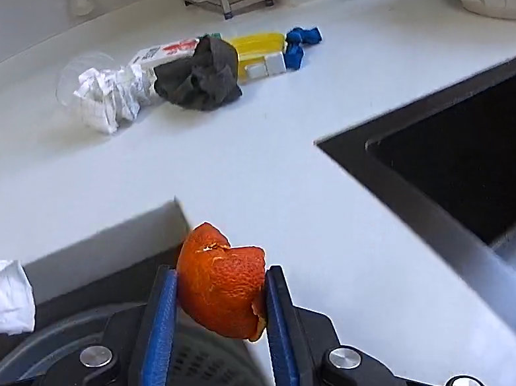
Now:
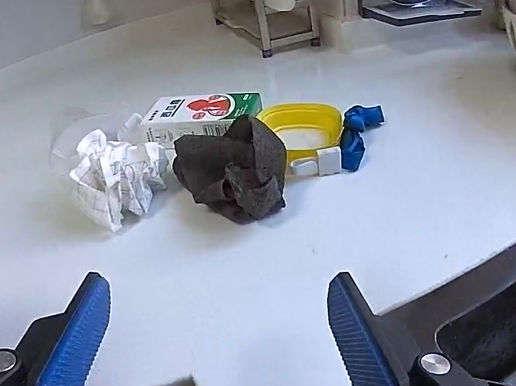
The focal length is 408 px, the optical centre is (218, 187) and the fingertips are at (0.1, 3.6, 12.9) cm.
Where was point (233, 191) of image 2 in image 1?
[198, 80]
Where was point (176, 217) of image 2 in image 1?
[159, 117]
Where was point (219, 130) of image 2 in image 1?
[188, 56]
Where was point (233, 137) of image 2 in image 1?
[198, 53]
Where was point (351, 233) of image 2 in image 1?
[295, 103]
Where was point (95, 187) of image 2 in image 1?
[94, 99]
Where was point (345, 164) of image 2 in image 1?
[288, 64]
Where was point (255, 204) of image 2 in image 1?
[216, 87]
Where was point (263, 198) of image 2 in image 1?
[221, 81]
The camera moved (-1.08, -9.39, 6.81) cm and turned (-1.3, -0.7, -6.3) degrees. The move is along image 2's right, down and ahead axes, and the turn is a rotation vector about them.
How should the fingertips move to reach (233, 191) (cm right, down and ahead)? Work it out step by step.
Match in image 1: (198, 80)
Lens distortion: small
Without the rotation = (198, 80) rotated by (1.3, 0.7, 6.3) degrees = (215, 69)
Shift in y = 69 - 191 = -122 px
Pixels from centre = 69 - 187 = -118 px
Depth = (focal length · move down - pixels from centre · move ahead) / shift = (408 · (-9.39) - (-118) · 6.81) / (-122) = (-3831.12 - (-803.58)) / (-122) = -3027.54 / (-122) = 24.8 cm
Right of the camera = (x - centre x) · depth / focal length = (233 - 218) · 24.8 / 408 = 0.9 cm
Down from the camera = (y - centre y) · depth / focal length = (191 - 187) · 24.8 / 408 = 0.2 cm
From the fingertips = (right, down, depth) - fingertips = (0.9, 0.2, 24.8) - (0.1, 3.6, 12.9) = (0.8, -3.4, 11.9) cm
Would the fingertips close on that exact spot? no
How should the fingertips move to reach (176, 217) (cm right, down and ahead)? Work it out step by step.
Match in image 1: (159, 117)
Lens distortion: small
Without the rotation = (159, 117) rotated by (1.3, 0.7, 6.3) degrees = (172, 102)
Shift in y = 102 - 217 = -115 px
Pixels from centre = 102 - 187 = -85 px
Depth = (focal length · move down - pixels from centre · move ahead) / shift = (408 · (-9.39) - (-85) · 6.81) / (-115) = (-3831.12 - (-578.85)) / (-115) = -3252.27 / (-115) = 28.3 cm
Right of the camera = (x - centre x) · depth / focal length = (176 - 218) · 28.3 / 408 = -2.9 cm
Down from the camera = (y - centre y) · depth / focal length = (217 - 187) · 28.3 / 408 = 2.1 cm
From the fingertips = (right, down, depth) - fingertips = (-2.9, 2.1, 28.3) - (0.1, 3.6, 12.9) = (-3.0, -1.5, 15.4) cm
Would the fingertips close on that exact spot? no
